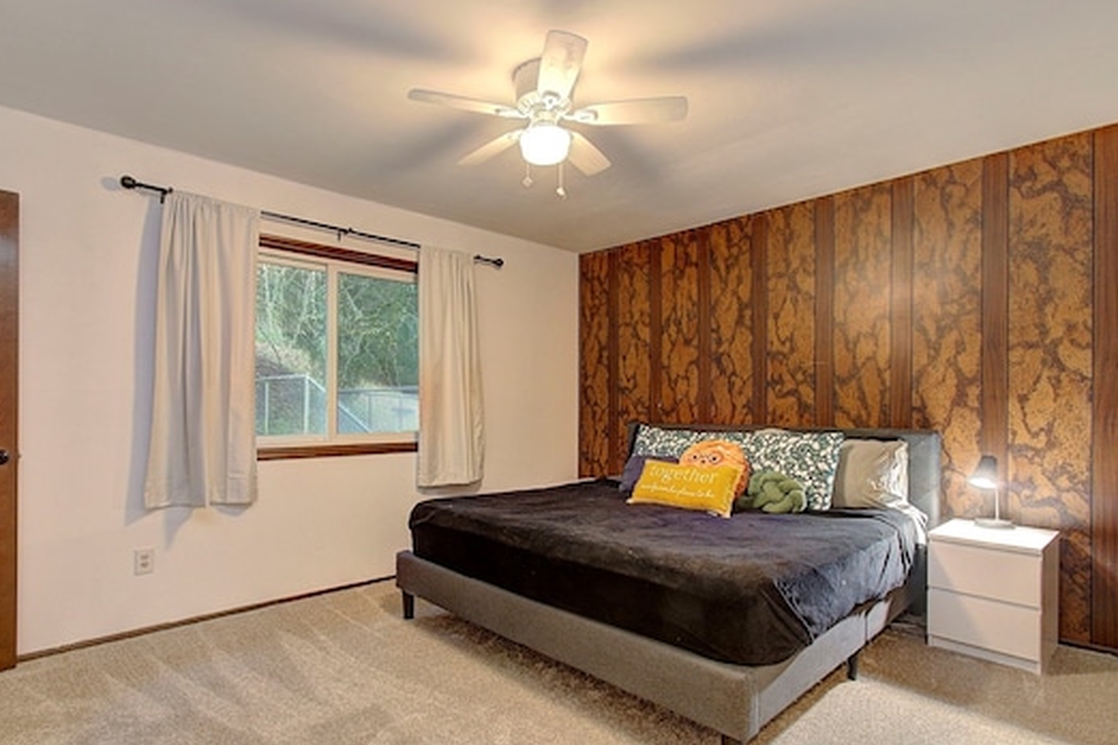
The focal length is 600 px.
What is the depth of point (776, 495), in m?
3.133
